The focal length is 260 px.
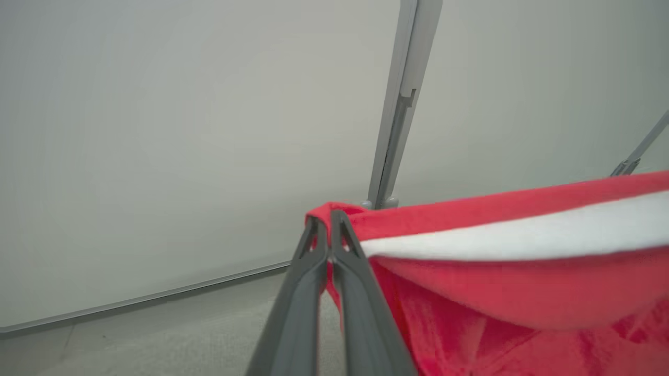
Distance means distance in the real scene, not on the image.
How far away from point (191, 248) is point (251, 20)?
1.458ft

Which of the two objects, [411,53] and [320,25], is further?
[411,53]

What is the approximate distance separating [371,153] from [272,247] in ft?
1.056

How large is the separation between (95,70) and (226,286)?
0.483 meters

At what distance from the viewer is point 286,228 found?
0.592 meters

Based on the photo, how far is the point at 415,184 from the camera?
2.116 ft

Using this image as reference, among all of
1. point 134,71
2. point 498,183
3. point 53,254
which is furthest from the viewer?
point 498,183

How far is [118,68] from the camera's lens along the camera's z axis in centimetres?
31.2

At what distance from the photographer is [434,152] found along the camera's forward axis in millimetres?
592

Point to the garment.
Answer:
[512, 292]

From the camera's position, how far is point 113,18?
0.919 ft

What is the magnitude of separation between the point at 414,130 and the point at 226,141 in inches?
14.43

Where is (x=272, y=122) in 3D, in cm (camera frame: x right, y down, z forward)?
(-10.3, -12.6, 42.4)

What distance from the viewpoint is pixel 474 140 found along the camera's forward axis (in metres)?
0.609

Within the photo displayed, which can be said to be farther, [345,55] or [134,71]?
[345,55]

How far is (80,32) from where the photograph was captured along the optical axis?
27.7 cm

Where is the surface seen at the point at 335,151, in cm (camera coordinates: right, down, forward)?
(0.2, -9.4, 50.1)

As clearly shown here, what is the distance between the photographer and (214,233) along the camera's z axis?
531 mm
